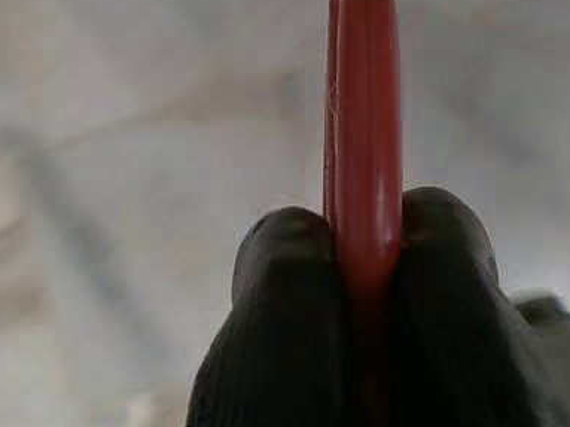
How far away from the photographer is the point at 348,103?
77 mm

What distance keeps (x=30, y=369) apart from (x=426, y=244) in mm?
795

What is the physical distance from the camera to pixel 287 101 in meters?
0.631

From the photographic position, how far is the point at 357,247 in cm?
7.3

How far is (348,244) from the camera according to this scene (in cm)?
7.4

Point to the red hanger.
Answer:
(366, 30)

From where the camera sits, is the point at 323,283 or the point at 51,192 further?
the point at 51,192

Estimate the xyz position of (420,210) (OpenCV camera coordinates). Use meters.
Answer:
(0.018, 0.000, 0.078)

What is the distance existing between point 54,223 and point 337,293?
716 mm

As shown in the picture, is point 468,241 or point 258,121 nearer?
point 468,241

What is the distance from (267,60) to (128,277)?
0.290 m

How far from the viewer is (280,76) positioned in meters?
0.634

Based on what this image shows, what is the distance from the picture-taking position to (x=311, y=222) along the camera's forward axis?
0.080m

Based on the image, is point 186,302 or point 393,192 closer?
point 393,192

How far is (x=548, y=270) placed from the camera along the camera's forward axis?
0.599 m

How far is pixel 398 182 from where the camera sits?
0.249ft

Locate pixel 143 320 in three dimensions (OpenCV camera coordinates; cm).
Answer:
(-16.0, 12.2, 69.6)
